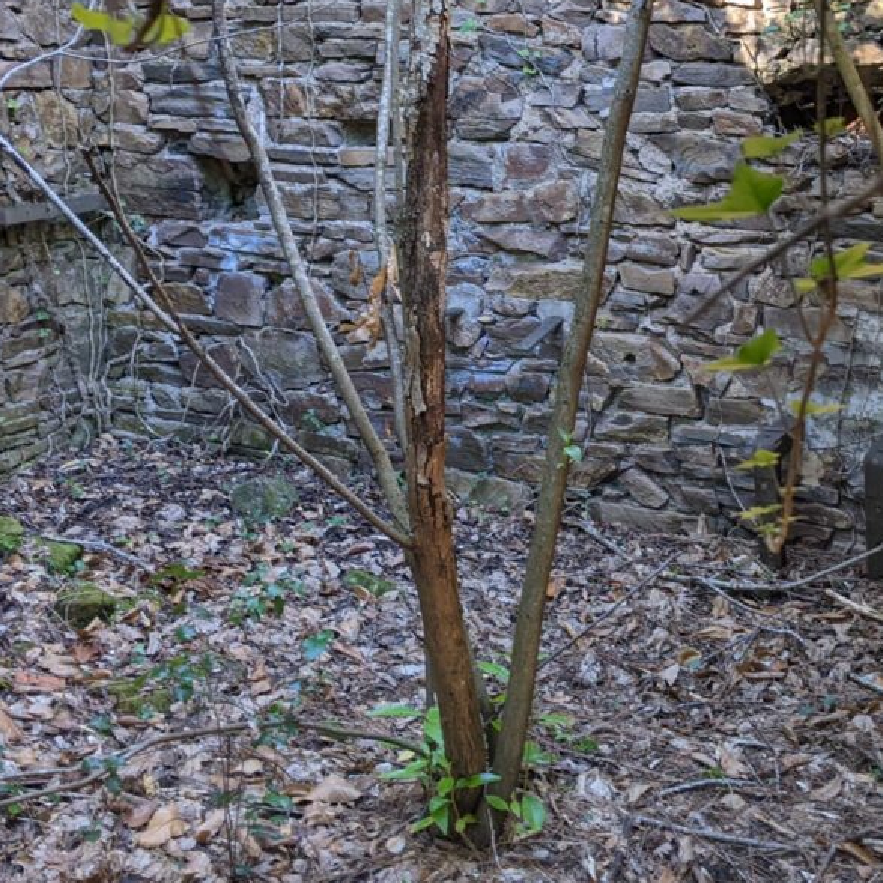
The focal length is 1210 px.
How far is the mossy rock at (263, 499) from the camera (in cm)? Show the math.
Opposite edges: (229, 499), (298, 499)
True size ~ 24.4 cm
Size in the image = 298 - 229 = 69 px
Distance from the camera = focal length * true size / size in the image = 1210 * 24.4 / 69 = 427.9 cm
